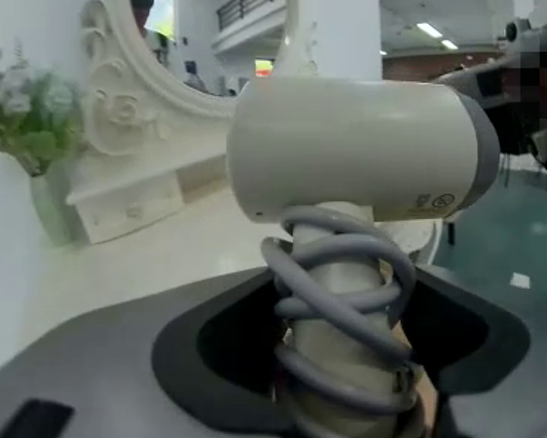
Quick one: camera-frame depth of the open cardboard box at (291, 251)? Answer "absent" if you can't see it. absent
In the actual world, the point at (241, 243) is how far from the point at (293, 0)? 69 centimeters
